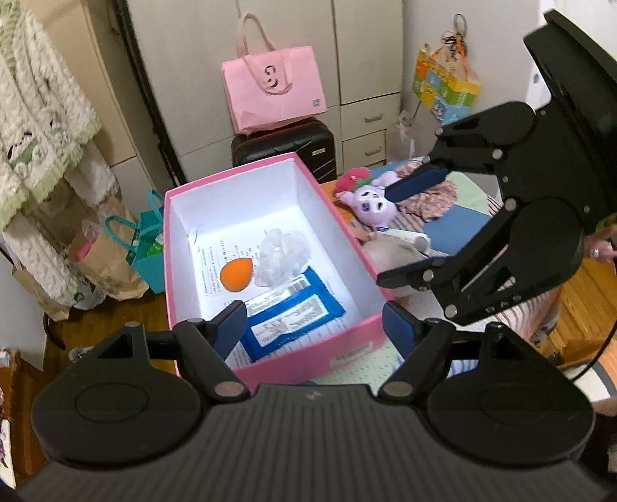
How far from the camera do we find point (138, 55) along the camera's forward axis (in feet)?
2.223

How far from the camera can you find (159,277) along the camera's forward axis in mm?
899

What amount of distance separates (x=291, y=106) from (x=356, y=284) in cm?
75.0

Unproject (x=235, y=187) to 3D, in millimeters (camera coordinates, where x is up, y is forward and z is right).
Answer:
(76, 413, -112)

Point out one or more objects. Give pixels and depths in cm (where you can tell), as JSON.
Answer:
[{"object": "pink paper bag", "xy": [272, 93], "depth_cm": 84.5}, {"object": "orange makeup sponge", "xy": [236, 275], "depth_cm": 36.0}, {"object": "pink box", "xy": [270, 365], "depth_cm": 21.9}, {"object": "black suitcase", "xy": [284, 148]}, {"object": "white mesh bath pouf", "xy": [284, 256]}, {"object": "purple plush toy", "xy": [370, 201], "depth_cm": 43.3}]

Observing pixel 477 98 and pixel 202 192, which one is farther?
pixel 477 98

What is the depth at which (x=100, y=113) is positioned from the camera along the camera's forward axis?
78.2cm

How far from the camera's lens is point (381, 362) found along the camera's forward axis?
0.991 feet

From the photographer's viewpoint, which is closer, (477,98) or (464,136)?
(464,136)

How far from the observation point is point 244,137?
0.956m

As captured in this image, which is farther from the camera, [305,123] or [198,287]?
[305,123]

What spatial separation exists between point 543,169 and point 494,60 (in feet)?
2.895

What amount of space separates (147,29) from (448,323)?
101.8 cm

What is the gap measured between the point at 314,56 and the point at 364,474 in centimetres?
114.0

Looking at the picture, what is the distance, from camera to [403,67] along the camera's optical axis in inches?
43.26

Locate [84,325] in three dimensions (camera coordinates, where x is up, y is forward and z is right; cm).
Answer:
(-42.9, 103.8, -111.8)

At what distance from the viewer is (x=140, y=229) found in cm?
96.7

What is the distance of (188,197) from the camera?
0.393 m
